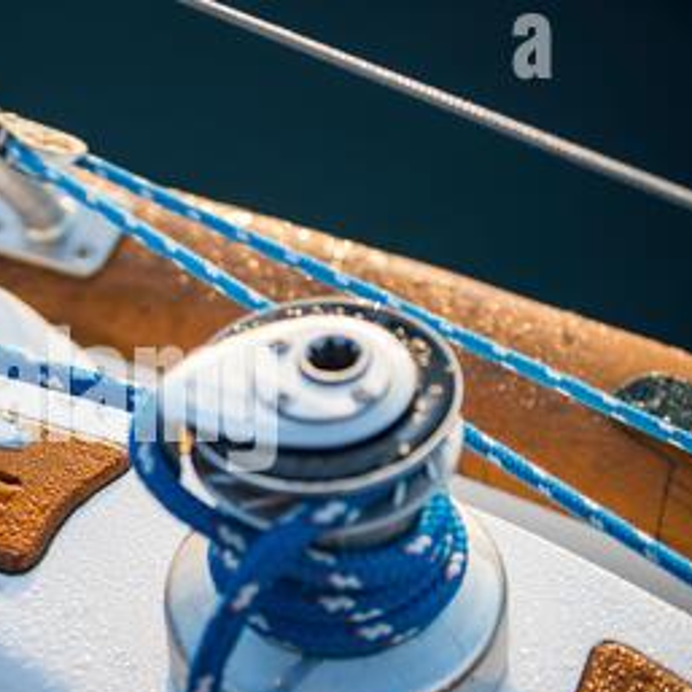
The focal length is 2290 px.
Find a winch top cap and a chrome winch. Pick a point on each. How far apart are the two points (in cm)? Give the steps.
Winch top cap: pixel (294, 386), depth: about 89.7 cm
Chrome winch: pixel (310, 451), depth: about 88.9 cm
Difference in the image plane: about 2.6 cm
Depth difference = 89.7 - 88.9 = 0.8 cm
Distance = sqrt(difference in the image plane^2 + depth difference^2) = sqrt(2.6^2 + 0.8^2) = 2.7 cm
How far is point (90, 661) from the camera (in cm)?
104.4
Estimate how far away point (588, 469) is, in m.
1.260
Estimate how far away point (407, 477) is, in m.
0.899
